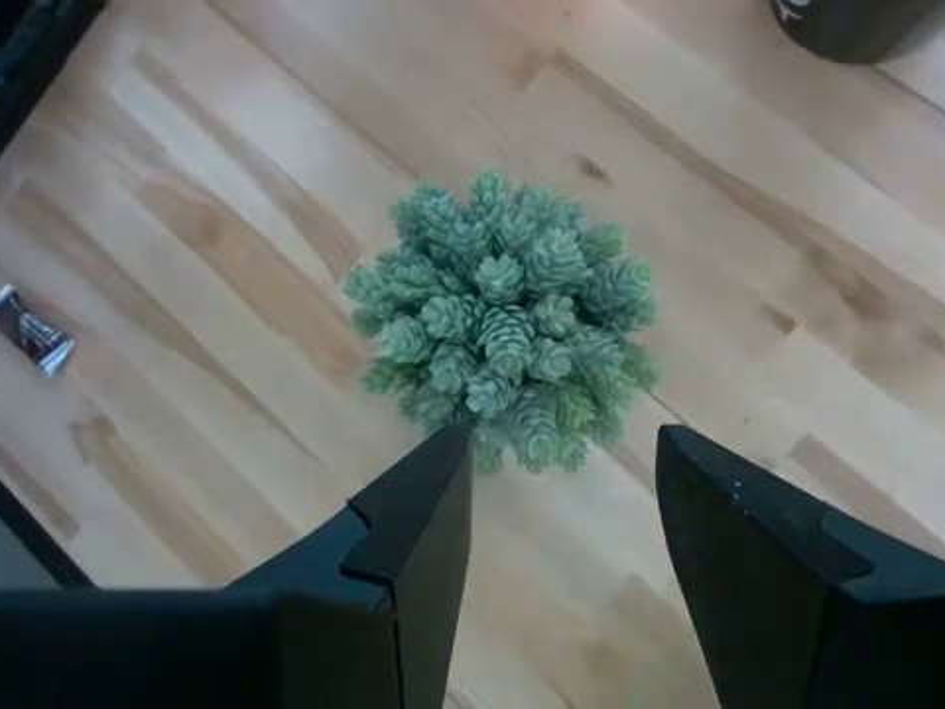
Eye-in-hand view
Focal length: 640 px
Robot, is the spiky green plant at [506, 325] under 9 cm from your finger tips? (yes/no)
No.
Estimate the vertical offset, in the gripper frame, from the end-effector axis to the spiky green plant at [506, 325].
2.8 cm down.
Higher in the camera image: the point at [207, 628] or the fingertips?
The fingertips.
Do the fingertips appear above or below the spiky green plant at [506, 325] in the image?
Below.
